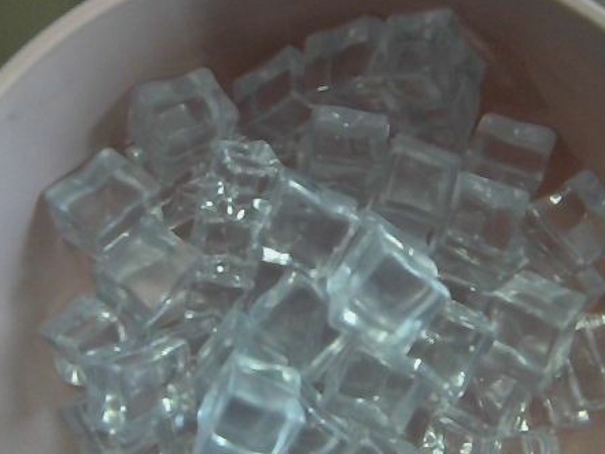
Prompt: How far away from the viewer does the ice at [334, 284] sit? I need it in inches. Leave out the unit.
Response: 6.5

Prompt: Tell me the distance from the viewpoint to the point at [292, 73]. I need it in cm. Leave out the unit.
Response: 17.9

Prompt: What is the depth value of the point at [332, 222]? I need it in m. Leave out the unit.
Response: 0.172

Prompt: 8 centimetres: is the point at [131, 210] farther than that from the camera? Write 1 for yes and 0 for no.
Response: 1

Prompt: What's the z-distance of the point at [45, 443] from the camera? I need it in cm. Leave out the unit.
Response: 19.1

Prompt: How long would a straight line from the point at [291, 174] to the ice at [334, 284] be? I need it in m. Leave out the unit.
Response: 0.034

